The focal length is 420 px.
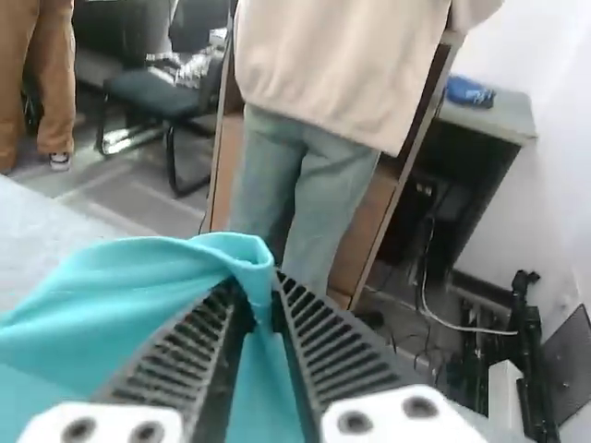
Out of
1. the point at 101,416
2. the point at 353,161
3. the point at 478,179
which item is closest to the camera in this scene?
the point at 101,416

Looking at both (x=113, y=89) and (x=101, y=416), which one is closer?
(x=101, y=416)

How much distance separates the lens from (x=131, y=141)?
6.849 ft

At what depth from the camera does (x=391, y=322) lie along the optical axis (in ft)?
5.342

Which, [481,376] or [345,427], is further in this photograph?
[481,376]

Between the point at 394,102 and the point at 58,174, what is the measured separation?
1568mm

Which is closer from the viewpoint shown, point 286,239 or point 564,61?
point 286,239

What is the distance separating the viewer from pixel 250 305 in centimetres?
12.8

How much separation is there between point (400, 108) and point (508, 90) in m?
1.053

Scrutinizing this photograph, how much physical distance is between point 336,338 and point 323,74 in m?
0.762

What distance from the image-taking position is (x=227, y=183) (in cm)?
127.1

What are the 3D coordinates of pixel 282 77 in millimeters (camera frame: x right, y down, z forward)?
(-16, -273, 820)

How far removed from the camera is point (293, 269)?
1118 millimetres

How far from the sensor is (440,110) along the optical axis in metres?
1.353

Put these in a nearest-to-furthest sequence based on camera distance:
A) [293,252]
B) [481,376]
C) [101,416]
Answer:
[101,416]
[293,252]
[481,376]

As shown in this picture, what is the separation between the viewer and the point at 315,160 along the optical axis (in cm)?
94.8

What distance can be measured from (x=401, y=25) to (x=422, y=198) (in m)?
1.058

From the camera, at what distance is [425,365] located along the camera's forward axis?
149.8 centimetres

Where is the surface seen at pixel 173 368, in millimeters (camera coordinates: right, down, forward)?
(-26, 33, 92)

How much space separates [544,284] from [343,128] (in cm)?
119.8

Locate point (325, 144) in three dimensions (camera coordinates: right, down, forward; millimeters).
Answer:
(76, -156, 903)

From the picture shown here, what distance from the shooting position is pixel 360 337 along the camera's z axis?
0.100m

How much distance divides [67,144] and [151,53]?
570 mm
